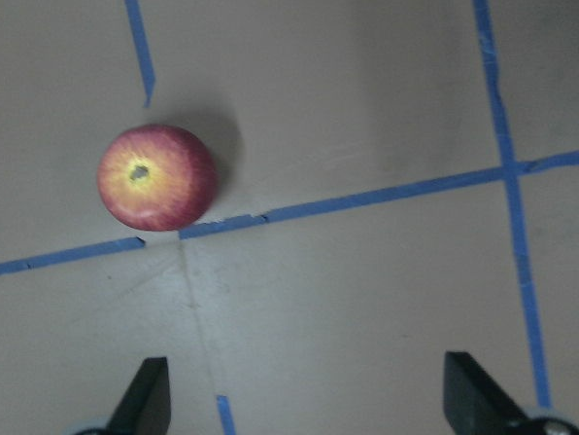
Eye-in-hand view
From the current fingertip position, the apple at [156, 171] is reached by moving 3.3 inches to the left, 2.4 inches up and 5.4 inches forward.
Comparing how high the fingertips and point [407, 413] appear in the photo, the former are higher.
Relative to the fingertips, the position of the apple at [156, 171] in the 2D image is higher.
